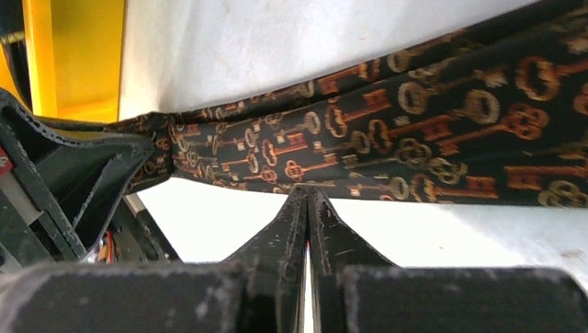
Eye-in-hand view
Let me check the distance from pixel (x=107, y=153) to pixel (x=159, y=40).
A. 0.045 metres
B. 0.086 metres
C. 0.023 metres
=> B
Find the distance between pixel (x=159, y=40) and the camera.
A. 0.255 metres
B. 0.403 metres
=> A
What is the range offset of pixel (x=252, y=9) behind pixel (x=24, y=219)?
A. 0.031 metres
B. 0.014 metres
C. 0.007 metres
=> A
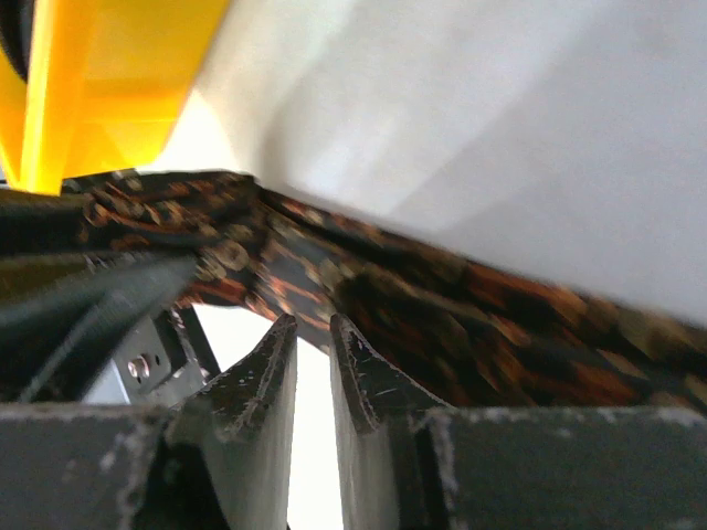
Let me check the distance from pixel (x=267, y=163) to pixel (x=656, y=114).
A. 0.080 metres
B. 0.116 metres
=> B
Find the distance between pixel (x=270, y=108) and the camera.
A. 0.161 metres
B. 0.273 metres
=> A
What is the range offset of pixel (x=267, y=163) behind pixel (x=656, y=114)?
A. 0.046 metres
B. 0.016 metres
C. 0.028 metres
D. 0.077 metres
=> D
